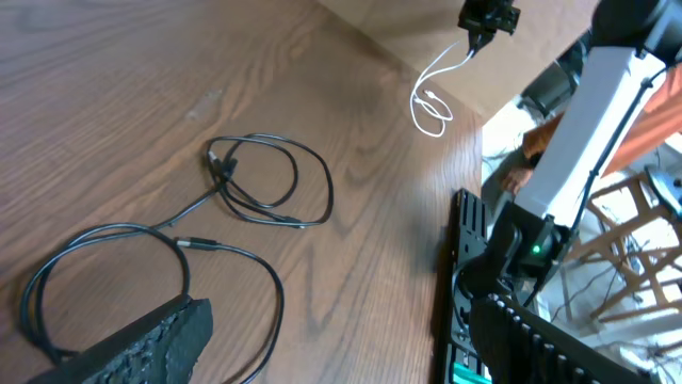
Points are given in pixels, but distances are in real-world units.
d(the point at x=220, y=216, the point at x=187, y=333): 33.2 centimetres
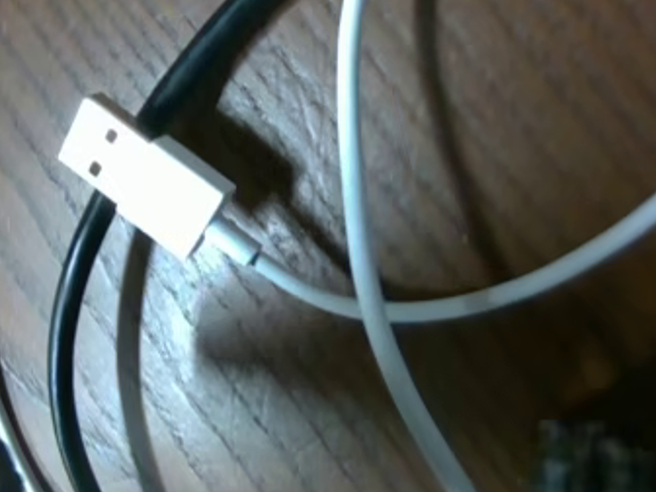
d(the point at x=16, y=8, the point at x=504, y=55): 8.4 centimetres
